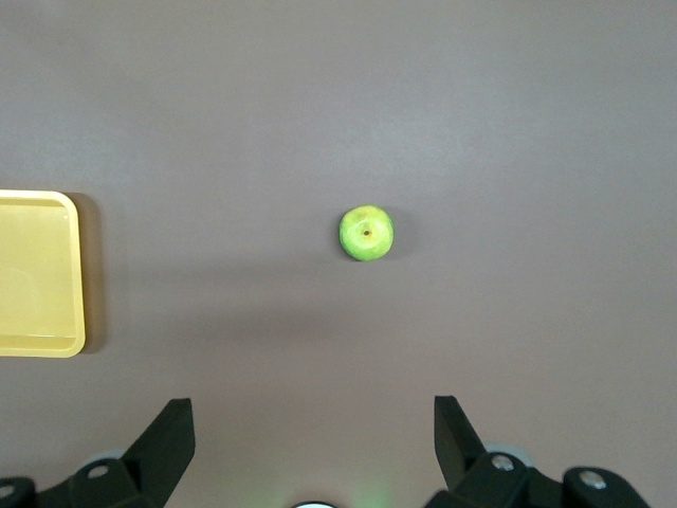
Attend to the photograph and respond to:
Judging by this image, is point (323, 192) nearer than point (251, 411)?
Yes

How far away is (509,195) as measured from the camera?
0.627 meters

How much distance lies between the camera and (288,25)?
0.598 m

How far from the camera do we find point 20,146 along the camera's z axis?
632 millimetres

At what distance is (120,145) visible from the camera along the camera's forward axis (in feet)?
2.063

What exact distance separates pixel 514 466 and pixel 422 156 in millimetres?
564

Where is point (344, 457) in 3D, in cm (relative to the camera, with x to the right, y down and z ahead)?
(0.6, 34.6, 69.7)

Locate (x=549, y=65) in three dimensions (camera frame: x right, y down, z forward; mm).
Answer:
(307, -281, 598)

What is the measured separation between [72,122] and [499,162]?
2.161 ft

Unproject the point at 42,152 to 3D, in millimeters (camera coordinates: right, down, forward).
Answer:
(-466, -160, 633)

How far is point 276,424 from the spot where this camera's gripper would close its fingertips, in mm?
582

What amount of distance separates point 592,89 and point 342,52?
0.376m

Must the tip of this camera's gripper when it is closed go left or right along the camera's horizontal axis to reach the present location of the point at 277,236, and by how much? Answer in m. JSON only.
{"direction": "left", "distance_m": 0.089}

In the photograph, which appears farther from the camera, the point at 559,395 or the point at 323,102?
the point at 559,395

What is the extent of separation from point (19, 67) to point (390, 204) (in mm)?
600

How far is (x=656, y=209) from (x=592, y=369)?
272 mm

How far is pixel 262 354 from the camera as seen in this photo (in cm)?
67.3

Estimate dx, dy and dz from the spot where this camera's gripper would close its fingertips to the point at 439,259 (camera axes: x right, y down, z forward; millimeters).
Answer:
(165, -53, 480)

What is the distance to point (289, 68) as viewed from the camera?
607 millimetres

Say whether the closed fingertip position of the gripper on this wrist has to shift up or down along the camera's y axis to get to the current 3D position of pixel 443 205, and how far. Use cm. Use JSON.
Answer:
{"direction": "up", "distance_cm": 13.7}

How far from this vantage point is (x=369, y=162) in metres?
0.625

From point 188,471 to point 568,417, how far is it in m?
0.655

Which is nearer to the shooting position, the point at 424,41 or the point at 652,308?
the point at 424,41

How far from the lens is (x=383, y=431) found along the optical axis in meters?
0.688

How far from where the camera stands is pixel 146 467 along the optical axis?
0.376 feet
